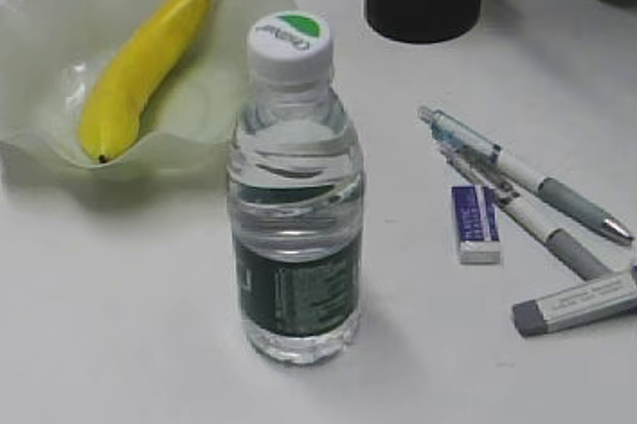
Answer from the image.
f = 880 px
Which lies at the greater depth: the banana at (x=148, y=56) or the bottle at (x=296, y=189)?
the banana
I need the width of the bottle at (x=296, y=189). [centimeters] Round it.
roughly 5 centimeters
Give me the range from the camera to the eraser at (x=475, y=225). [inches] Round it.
roughly 18 inches
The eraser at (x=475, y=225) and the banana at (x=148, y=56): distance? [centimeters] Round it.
roughly 22 centimeters
